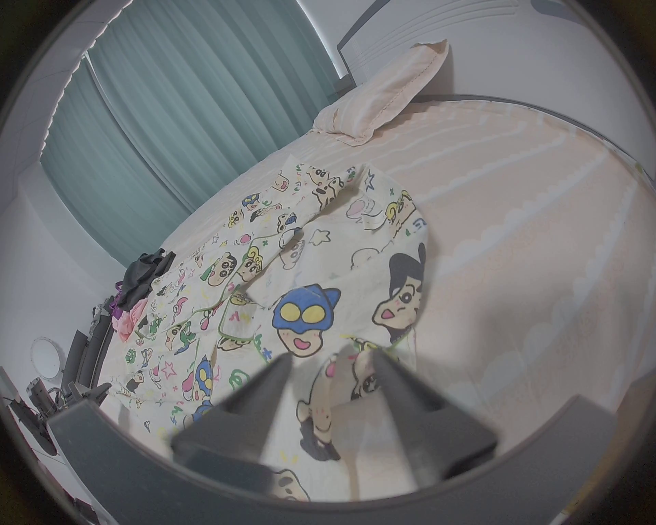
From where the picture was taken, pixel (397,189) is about 14.2 centimetres away.
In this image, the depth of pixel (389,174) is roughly 21.9 centimetres.
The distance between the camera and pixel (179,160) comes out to 112.1 centimetres.
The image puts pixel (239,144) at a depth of 119.1 centimetres.
